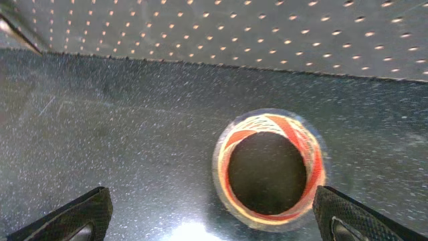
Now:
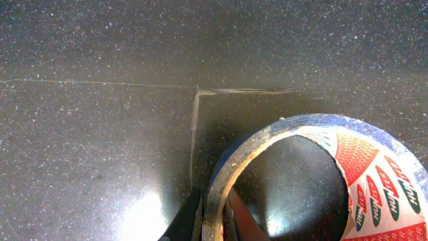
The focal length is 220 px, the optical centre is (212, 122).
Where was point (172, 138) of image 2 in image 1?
[211, 147]
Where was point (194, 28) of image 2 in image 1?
[232, 88]
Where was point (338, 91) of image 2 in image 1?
[314, 131]
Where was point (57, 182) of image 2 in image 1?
[145, 163]
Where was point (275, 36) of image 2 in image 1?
[279, 96]
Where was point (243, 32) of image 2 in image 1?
[260, 92]
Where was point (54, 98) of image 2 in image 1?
[151, 118]
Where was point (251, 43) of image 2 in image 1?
[263, 99]
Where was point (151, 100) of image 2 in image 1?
[203, 125]
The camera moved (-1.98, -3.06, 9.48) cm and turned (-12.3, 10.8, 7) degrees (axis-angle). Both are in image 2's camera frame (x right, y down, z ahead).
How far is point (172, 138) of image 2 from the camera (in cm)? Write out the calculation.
Match in image 1: (211, 147)
Lens distortion: small
With the camera's turn undone = (211, 147) rotated by (12.3, -10.8, -7) degrees = (169, 102)
Parallax in y = 102 - 138 = -36 px
Pixels from centre = 102 - 122 = -20 px
Depth = (focal length * move down - pixels from centre * move ahead) / parallax = (220 * (-3.06) - (-20) * 9.48) / (-36) = (-673.2 - (-189.6)) / (-36) = -483.6 / (-36) = 13.4 cm
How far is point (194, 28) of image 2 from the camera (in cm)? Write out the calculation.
Match in image 1: (232, 88)
Lens distortion: small
With the camera's turn undone = (232, 88) rotated by (12.3, -10.8, -7) degrees = (183, 37)
Parallax in x = 183 - 194 = -11 px
Pixels from centre = 183 - 212 = -29 px
Depth = (focal length * move right - pixels from centre * move ahead) / parallax = (220 * (-1.98) - (-29) * 9.48) / (-11) = (-435.6 - (-274.92)) / (-11) = -160.68 / (-11) = 14.6 cm
